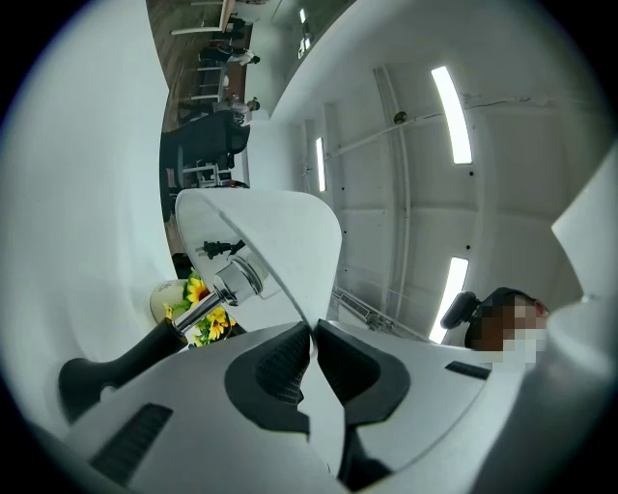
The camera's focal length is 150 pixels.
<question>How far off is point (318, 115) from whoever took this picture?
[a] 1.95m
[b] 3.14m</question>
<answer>b</answer>
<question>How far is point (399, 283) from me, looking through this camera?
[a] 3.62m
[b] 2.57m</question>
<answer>b</answer>
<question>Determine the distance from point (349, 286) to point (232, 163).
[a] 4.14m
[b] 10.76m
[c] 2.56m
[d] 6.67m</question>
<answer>a</answer>
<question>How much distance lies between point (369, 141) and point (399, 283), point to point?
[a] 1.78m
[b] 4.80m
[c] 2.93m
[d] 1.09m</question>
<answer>c</answer>
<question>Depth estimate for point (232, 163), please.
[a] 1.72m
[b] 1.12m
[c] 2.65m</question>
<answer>c</answer>
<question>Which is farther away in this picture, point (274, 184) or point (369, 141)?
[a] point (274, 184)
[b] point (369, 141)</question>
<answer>a</answer>
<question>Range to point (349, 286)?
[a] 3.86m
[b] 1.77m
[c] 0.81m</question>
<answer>a</answer>
